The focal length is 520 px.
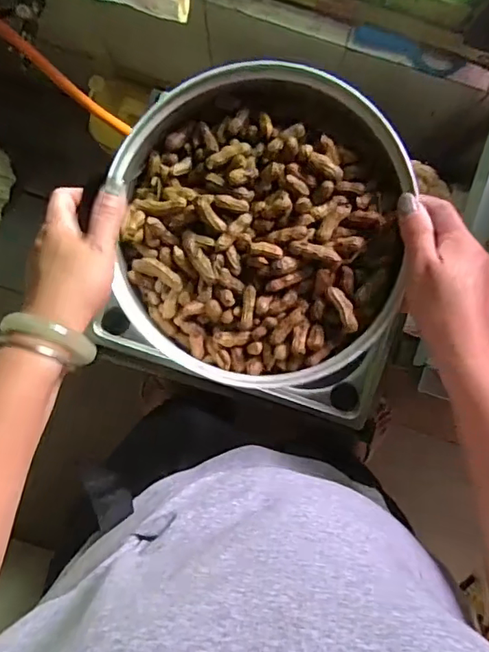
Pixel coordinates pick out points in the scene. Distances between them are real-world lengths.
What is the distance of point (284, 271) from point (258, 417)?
70.2cm

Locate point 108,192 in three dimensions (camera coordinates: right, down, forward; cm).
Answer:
(-10.7, -10.5, 40.8)

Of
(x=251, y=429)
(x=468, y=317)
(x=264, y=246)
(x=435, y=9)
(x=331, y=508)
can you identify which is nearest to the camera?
(x=331, y=508)

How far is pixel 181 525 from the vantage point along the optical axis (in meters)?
0.317

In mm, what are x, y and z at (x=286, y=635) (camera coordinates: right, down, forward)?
(15, 113, 187)

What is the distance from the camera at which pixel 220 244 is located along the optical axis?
0.434 m

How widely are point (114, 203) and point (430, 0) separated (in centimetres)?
48.1

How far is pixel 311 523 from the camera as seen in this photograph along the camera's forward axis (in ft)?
0.980

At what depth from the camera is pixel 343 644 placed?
0.605 feet

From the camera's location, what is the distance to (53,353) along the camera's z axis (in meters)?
0.379

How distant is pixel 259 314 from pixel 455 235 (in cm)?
16.3

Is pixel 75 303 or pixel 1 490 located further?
pixel 75 303

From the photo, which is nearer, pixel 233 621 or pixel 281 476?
pixel 233 621

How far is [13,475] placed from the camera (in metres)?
0.352

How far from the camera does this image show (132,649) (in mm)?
178

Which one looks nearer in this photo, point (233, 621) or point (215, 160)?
point (233, 621)

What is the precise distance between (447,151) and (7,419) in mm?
713

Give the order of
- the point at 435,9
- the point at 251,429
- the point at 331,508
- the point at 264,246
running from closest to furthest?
the point at 331,508, the point at 264,246, the point at 435,9, the point at 251,429

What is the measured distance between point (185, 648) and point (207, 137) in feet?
1.243

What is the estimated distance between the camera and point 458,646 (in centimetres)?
18.7

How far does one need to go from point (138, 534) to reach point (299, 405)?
1.458ft

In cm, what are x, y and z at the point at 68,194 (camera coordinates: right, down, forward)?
(-14.6, -10.9, 42.9)

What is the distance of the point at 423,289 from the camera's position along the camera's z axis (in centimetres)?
38.5
